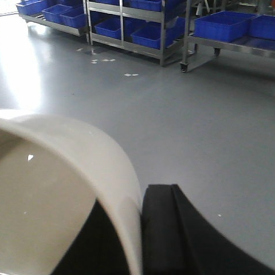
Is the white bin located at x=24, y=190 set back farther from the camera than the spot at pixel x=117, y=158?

yes

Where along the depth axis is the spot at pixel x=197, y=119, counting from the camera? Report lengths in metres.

around 2.134 metres

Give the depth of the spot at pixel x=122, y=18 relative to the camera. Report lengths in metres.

around 3.204 metres

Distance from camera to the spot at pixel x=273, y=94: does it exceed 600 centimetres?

no

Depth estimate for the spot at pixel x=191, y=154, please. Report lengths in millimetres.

around 1778 millimetres

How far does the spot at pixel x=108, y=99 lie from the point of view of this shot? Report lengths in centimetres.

around 247.0 centimetres

